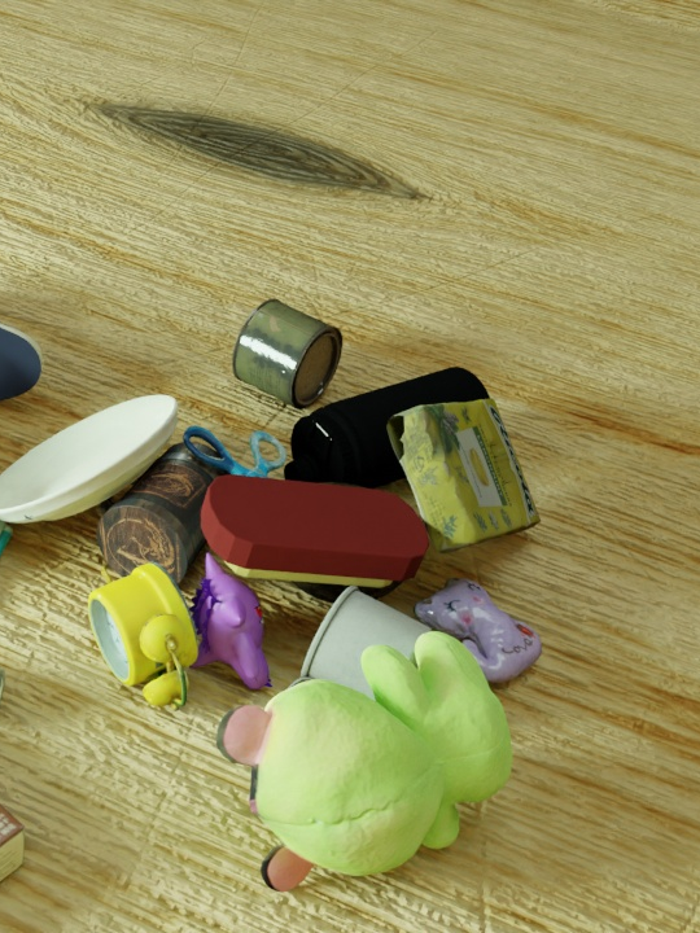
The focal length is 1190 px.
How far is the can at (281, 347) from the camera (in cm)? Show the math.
Edges: (240, 330), (333, 377)
Real size parallel to the image plane ~ 10.3 cm
Size in the image = sqrt((333 - 240)**2 + (377 - 330)**2) = 104 px
Depth = focal length * real size / size in the image = 1190 * 10.3 / 104 = 117.9 cm
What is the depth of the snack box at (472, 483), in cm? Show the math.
Edges: (429, 404), (483, 541)
Real size parallel to the image plane ~ 12.2 cm
Size in the image = sqrt((483 - 429)**2 + (541 - 404)**2) = 147 px
Depth = focal length * real size / size in the image = 1190 * 12.2 / 147 = 98.8 cm
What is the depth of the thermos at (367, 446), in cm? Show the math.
Edges: (291, 455), (489, 395)
Real size parallel to the image plane ~ 19.0 cm
Size in the image = sqrt((489 - 291)**2 + (455 - 395)**2) = 207 px
Depth = focal length * real size / size in the image = 1190 * 19.0 / 207 = 109.2 cm
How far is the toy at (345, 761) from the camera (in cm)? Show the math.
Edges: (251, 811), (502, 707)
Real size parallel to the image plane ~ 17.4 cm
Size in the image = sqrt((502 - 251)**2 + (811 - 707)**2) = 272 px
Depth = focal length * real size / size in the image = 1190 * 17.4 / 272 = 76.1 cm
